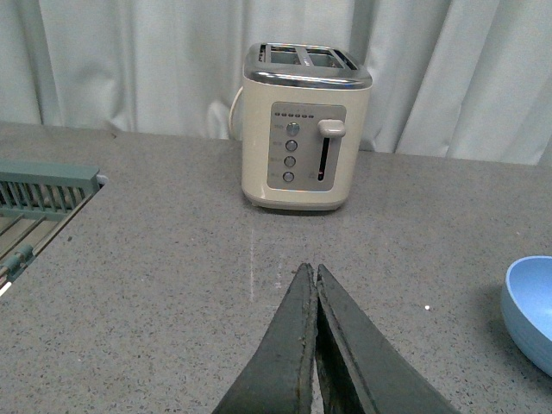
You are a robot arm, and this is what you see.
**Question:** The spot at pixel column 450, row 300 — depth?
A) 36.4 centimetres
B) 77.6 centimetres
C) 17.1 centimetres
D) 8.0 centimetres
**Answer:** A)

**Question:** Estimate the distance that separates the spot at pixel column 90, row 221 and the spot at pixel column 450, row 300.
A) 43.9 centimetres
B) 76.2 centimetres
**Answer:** A)

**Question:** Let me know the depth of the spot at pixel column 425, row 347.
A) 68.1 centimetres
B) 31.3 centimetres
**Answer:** B)

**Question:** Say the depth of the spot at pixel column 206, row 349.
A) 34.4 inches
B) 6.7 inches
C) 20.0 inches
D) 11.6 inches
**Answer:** D)

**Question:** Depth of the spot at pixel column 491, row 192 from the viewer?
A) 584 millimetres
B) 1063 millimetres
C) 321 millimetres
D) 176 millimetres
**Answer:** A)

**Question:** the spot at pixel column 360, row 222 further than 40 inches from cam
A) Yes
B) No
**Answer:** B)

